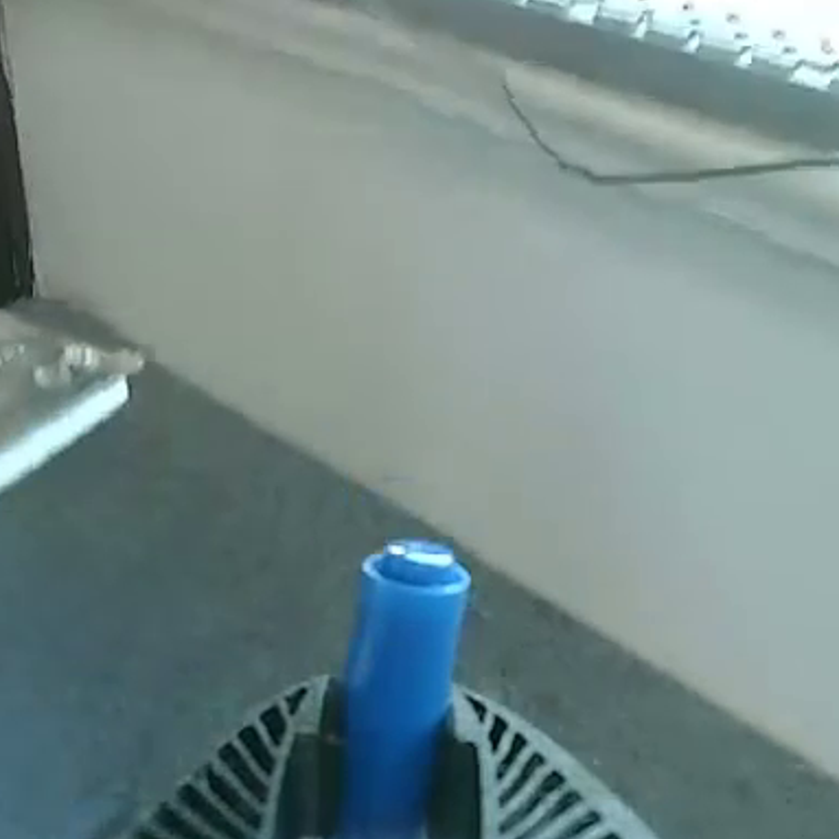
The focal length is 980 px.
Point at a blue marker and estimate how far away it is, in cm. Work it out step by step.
Position in the image: (397, 688)
Opposite edges: (343, 789), (427, 803)
Size in pixels = √((427 − 343)² + (803 − 789)²) = 85 px
Real size ≈ 1.1 cm
Depth = focal length × real size / size in pixels = 980 × 1.1 / 85 = 12.7 cm
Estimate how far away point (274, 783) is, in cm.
10.7
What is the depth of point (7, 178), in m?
0.675
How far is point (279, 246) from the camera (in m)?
0.544
